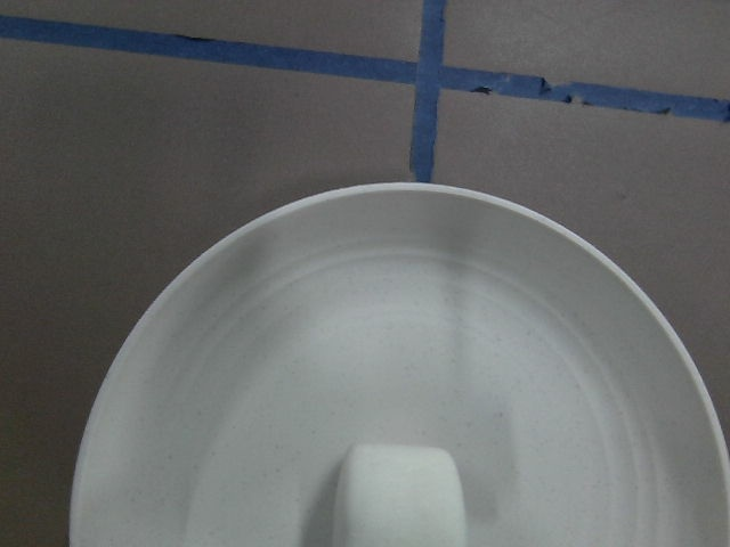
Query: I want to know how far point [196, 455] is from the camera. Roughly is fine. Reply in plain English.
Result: Depth: 0.18 meters.
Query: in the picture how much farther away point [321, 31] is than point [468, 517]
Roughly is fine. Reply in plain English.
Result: Point [321, 31] sits 0.04 meters further back.
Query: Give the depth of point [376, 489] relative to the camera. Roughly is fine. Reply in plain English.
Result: Looks like 0.16 meters.
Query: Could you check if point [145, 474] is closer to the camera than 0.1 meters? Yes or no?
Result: No.
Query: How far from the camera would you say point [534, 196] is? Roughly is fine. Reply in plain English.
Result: Approximately 0.21 meters.
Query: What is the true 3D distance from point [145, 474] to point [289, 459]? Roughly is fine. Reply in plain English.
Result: Roughly 0.05 meters.
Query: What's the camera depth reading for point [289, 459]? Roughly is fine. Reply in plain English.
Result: Estimated at 0.18 meters.
